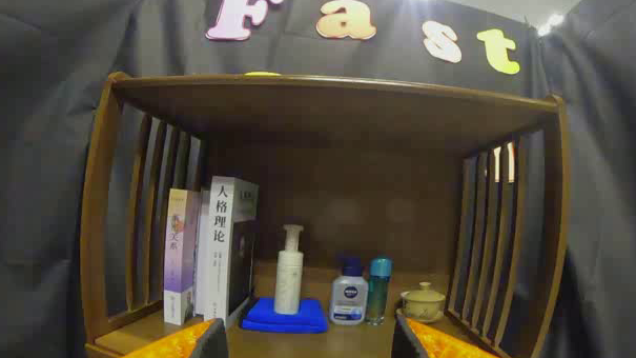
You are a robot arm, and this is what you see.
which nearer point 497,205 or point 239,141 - Point 497,205.
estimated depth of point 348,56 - 126.0 cm.
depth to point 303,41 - 126.4 cm.
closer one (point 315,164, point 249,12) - Point 315,164.
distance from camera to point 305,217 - 67.1 cm.
